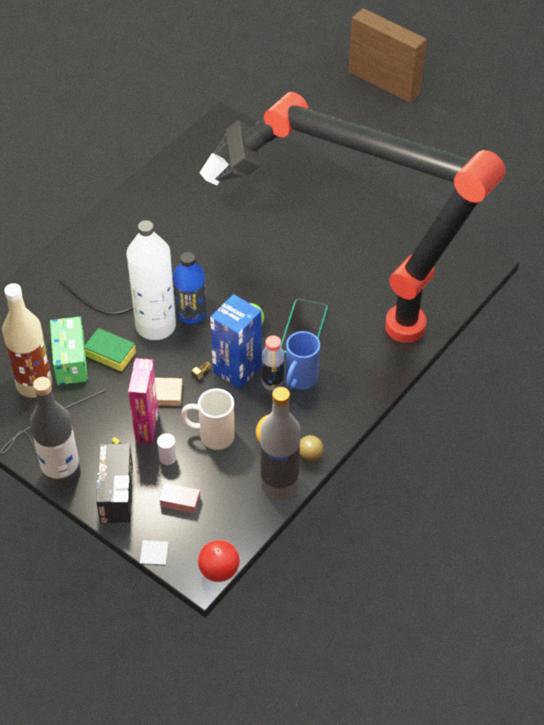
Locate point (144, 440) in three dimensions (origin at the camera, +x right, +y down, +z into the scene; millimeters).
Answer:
(-259, 159, 2689)

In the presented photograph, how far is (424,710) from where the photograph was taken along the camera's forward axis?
3146 millimetres

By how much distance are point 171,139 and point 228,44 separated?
1.696 feet

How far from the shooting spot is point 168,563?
252.9cm

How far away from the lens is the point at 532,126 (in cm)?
439.4

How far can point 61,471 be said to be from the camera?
258.2 centimetres

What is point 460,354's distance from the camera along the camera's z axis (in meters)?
3.804

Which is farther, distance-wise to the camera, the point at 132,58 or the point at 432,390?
the point at 132,58

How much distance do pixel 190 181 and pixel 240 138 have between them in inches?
12.74

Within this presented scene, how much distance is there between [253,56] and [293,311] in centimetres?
195.4

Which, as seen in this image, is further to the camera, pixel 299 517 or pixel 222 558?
pixel 299 517

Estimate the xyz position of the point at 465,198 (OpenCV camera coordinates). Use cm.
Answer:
(35.7, -30.3, 243.9)

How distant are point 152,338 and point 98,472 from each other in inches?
16.02

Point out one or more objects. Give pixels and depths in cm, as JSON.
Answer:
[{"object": "bolt", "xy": [200, 371], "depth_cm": 278.1}, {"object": "tile", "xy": [154, 552], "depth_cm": 254.1}]

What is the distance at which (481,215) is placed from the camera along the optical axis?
4.142 meters

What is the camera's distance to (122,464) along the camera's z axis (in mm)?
2572

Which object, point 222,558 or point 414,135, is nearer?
point 222,558

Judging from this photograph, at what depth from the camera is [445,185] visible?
13.857 ft
